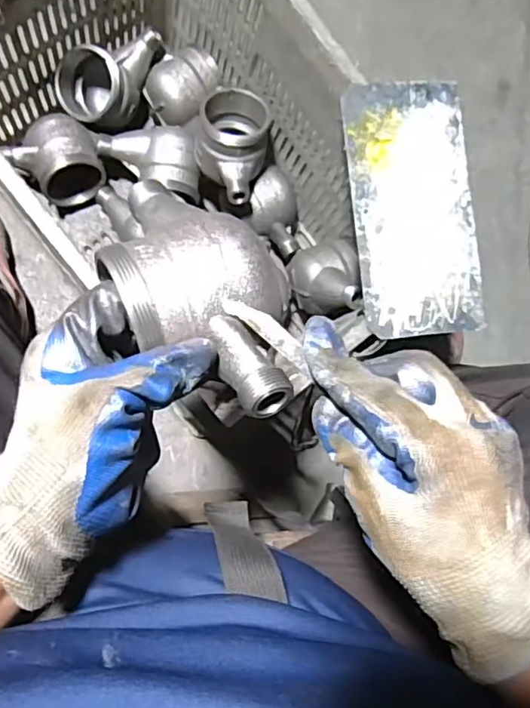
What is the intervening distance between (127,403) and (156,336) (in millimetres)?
40

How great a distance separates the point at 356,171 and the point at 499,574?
16.36 inches

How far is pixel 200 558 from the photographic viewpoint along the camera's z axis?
12.78 inches

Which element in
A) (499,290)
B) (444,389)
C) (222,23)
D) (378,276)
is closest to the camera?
(444,389)

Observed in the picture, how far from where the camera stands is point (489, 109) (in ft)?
2.951

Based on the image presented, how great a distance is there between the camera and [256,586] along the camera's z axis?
11.97 inches

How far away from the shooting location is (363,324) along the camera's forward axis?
0.553m

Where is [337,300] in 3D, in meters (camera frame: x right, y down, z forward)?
(0.082, -0.059, 0.690)

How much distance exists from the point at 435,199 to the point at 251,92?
0.248 meters

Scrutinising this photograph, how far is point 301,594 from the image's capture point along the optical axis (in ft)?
1.065

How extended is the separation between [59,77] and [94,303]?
0.555 metres

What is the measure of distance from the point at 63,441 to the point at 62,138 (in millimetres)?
560

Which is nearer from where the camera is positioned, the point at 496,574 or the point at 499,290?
the point at 496,574

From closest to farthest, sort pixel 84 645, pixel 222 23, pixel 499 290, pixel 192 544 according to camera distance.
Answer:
pixel 84 645
pixel 192 544
pixel 222 23
pixel 499 290

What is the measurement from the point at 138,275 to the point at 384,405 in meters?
0.126

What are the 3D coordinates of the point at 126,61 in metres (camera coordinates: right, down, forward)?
(-0.164, -0.335, 0.705)

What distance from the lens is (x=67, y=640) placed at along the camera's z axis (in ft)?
0.693

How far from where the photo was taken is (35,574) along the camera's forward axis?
0.803 ft

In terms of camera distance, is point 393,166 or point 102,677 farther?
point 393,166

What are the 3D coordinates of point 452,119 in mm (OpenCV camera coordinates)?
(175, -218, 592)

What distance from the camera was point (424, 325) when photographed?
56.3 cm

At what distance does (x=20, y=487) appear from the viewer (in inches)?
9.28
